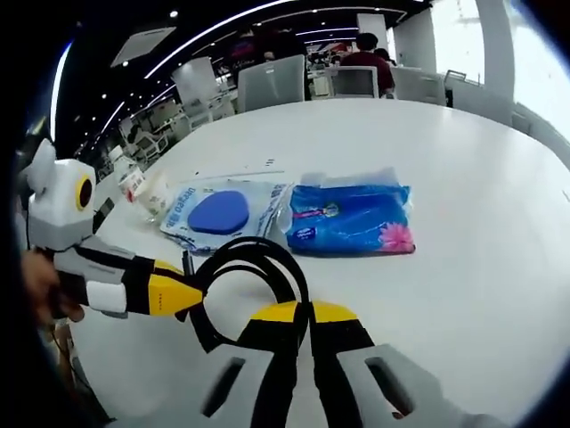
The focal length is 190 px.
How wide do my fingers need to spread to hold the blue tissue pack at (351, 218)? 0.067 metres
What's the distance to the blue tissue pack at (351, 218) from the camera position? 0.184 metres
